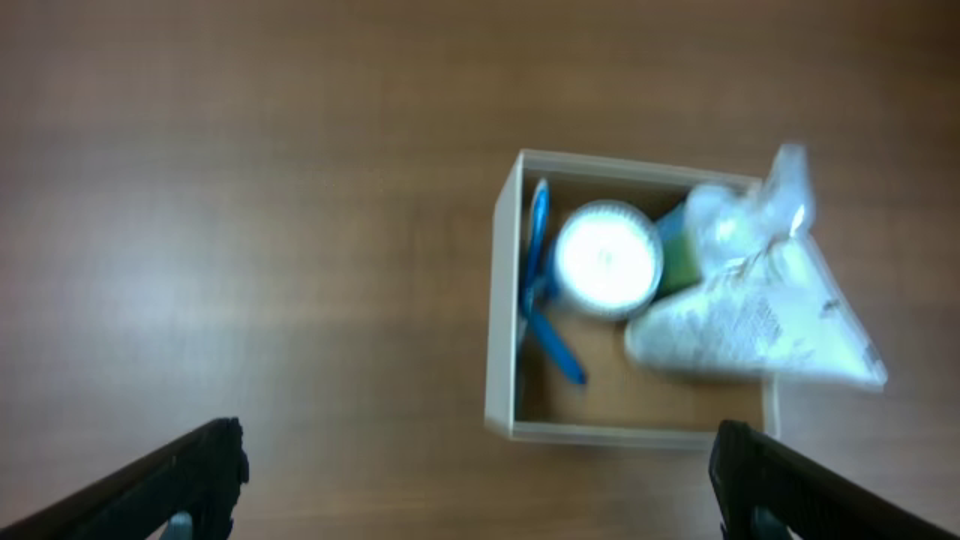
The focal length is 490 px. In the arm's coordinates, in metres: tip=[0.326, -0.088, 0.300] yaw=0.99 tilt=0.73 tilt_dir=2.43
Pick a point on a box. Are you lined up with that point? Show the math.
Box: at (638, 407)
Going straight down, the gripper lands at: (433, 413)
Error right in the picture ≈ 0.173 m
Error up in the picture ≈ 0.007 m
Picture right, in the arm's axes = (cos(yaw), sin(yaw)) = (cos(0.99), sin(0.99)) = (0.549, 0.836)
Picture up, in the arm's axes = (-sin(yaw), cos(yaw)) = (-0.836, 0.549)
Move = error right * picture right + error up * picture up = 0.173 * (0.549, 0.836) + 0.007 * (-0.836, 0.549) = (0.089, 0.148) m
New position = tip + move = (0.326, -0.088) + (0.089, 0.148) = (0.415, 0.060) m
Length of the move = sqrt(0.089^2 + 0.148^2) = 0.173 m
Lined up (within 0.02 m)? 0.173 >= 0.02, so no
